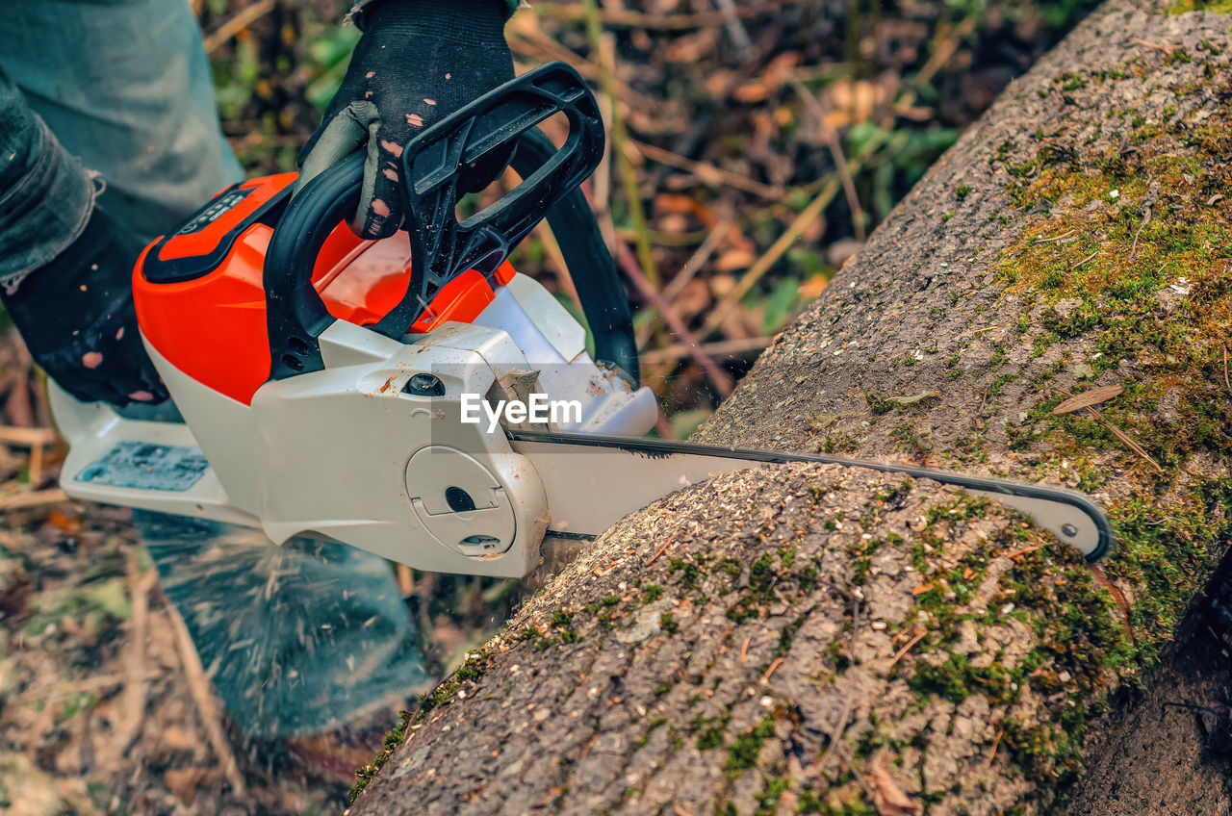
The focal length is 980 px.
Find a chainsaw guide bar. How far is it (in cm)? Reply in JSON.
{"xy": [694, 465], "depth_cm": 55.1}
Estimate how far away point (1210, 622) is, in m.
0.57
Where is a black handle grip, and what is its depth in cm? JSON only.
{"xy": [466, 237], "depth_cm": 59.2}
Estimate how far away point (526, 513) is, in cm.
57.1
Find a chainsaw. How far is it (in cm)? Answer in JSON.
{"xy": [421, 367], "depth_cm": 55.7}
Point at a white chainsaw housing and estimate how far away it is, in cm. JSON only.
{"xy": [366, 443], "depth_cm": 58.2}
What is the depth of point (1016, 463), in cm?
51.4
